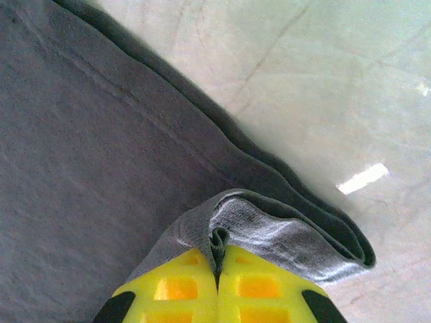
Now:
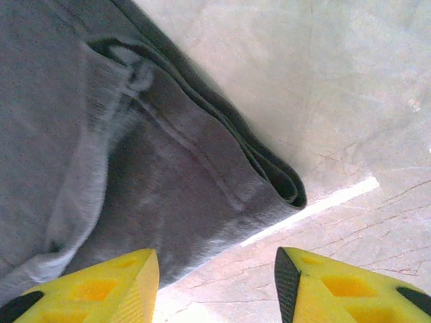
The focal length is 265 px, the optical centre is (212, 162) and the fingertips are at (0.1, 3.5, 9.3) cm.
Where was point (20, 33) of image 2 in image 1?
[68, 104]
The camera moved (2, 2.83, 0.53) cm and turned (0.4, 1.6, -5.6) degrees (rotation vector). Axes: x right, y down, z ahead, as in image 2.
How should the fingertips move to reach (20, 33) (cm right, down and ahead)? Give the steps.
Match in image 1: (68, 104)
Lens distortion: small
With the camera's turn undone = (68, 104) rotated by (-0.4, -1.6, 5.6) degrees = (65, 91)
Shift in y = 91 - 33 = 58 px
Pixels from centre = 91 - 162 = -71 px
Depth = (focal length * move down - pixels from centre * move ahead) / shift = (265 * 2.83 - (-71) * 0.53) / 58 = (749.95 - (-37.63)) / 58 = 787.58 / 58 = 13.6 cm
Right of the camera = (x - centre x) * depth / focal length = (20 - 212) * 13.6 / 265 = -9.9 cm
Down from the camera = (y - centre y) * depth / focal length = (33 - 162) * 13.6 / 265 = -6.6 cm
From the fingertips = (right, down, depth) - fingertips = (-9.9, -6.6, 13.6) - (0.1, 3.5, 9.3) = (-10.0, -10.1, 4.3) cm
Between the fingers? no
